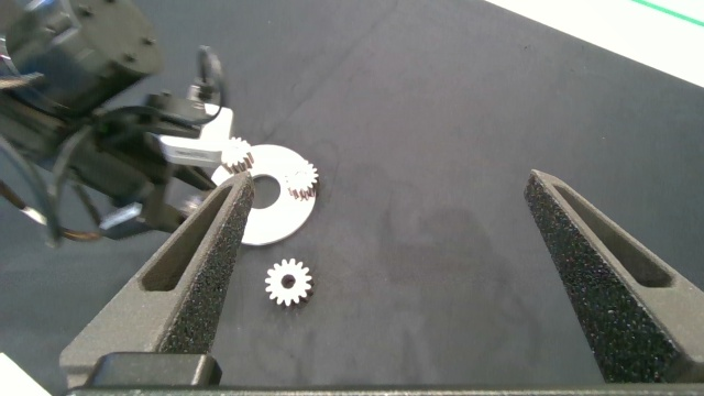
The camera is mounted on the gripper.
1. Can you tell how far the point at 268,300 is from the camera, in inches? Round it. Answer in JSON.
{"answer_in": 16}
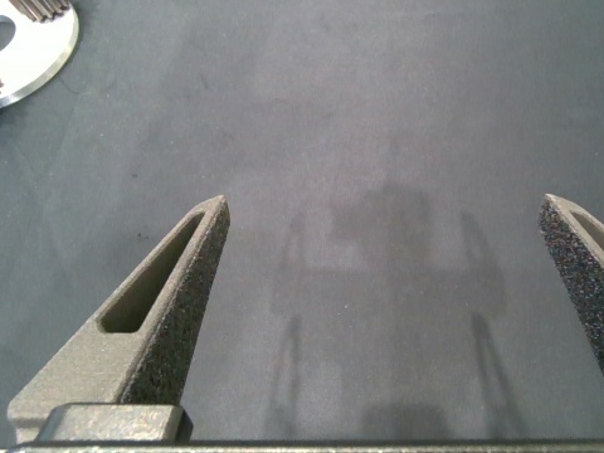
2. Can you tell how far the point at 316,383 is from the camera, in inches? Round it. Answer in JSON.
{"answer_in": 8}
